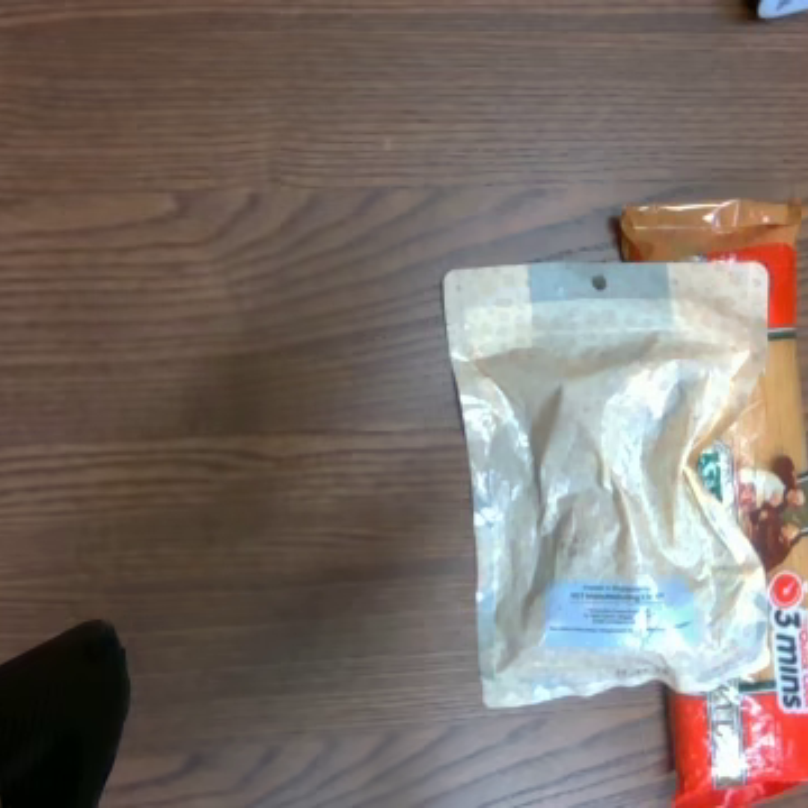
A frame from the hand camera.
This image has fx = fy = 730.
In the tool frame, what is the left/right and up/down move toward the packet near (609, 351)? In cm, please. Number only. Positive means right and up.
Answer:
5.3, -6.0
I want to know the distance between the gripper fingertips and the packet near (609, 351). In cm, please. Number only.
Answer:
27.2
